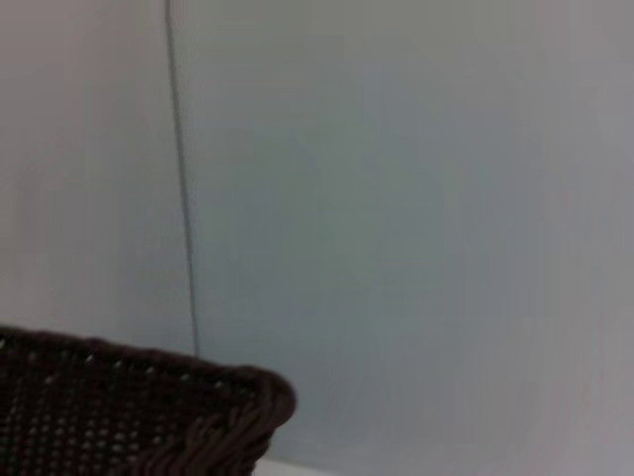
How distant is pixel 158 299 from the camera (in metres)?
0.438

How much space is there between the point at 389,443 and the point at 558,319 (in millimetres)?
130

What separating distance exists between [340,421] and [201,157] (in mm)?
196

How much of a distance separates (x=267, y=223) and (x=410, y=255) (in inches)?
3.79

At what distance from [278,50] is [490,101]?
131mm

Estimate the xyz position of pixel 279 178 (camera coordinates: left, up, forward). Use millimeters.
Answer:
(28, 38, 379)

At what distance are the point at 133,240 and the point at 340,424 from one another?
0.648 feet

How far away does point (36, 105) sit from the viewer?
1.508 ft

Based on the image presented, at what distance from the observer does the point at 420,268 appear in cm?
35.1

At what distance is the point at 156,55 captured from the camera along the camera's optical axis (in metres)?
0.403

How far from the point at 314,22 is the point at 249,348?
215 mm

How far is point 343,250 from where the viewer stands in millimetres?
369

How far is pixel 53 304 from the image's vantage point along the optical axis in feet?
1.584

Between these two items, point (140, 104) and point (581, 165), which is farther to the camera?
point (140, 104)

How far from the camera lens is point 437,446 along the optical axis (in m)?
0.364

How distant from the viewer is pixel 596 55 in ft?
0.961

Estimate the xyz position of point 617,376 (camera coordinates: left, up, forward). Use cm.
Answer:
(-15.4, -7.2, 31.7)

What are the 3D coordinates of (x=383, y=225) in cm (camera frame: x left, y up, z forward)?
(-3.6, 0.8, 35.6)

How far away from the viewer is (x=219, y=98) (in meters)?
0.387
